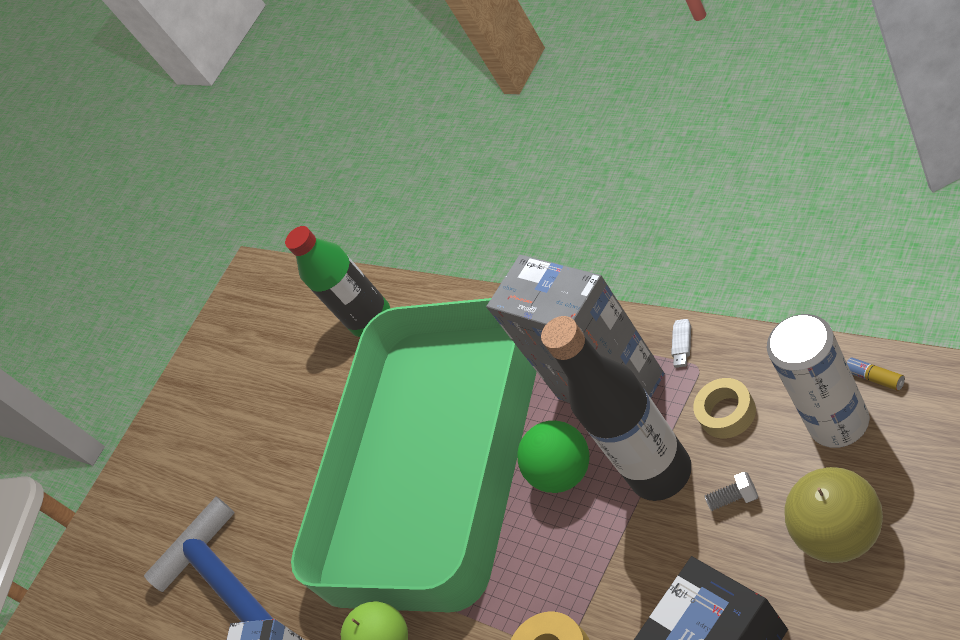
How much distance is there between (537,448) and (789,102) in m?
1.47

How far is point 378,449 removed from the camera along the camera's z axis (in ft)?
4.33

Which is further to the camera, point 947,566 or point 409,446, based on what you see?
point 409,446

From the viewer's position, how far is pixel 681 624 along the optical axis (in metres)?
0.99

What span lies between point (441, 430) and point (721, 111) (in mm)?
1390

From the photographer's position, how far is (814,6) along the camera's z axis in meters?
2.53

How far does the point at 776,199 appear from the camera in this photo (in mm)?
2291

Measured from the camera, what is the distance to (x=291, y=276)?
1.55 metres

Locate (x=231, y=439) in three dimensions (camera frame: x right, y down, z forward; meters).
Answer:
(-0.280, 0.135, 1.434)

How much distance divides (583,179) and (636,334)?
141.9cm

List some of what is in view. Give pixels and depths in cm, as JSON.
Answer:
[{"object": "ball", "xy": [553, 456], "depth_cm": 114.2}, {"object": "bottle", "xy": [618, 414], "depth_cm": 103.4}]

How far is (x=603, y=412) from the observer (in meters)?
1.03

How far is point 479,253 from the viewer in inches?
100.82

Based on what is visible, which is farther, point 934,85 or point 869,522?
point 934,85

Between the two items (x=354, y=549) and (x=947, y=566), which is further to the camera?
(x=354, y=549)

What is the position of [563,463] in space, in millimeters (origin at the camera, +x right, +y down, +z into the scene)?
(75, 129, 1142)

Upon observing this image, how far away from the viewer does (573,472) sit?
1.15 m

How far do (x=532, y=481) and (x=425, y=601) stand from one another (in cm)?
14.7
